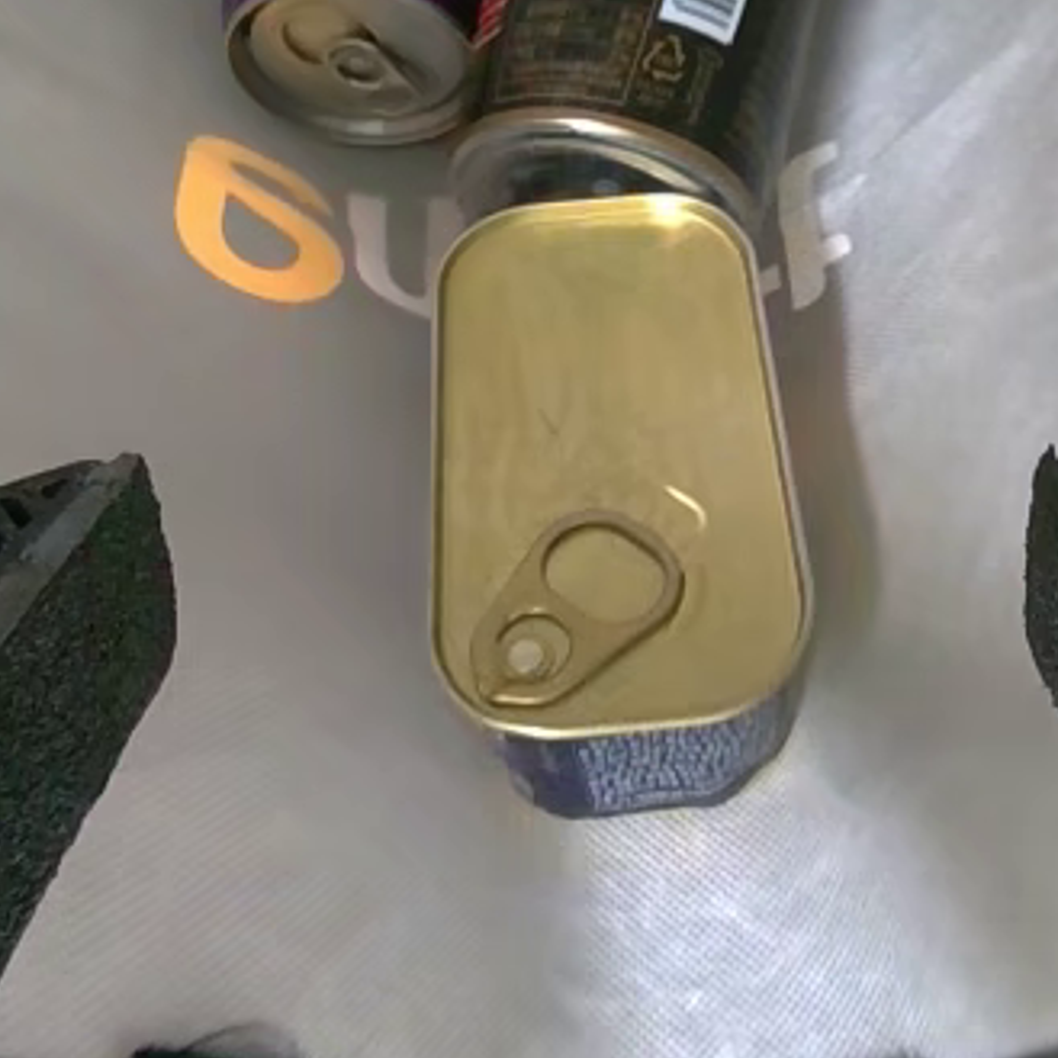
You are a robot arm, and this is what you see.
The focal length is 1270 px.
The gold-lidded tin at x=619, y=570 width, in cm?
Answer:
5.7 cm
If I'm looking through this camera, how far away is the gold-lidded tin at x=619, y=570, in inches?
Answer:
7.7 in
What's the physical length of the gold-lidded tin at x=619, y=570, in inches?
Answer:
4.2 in
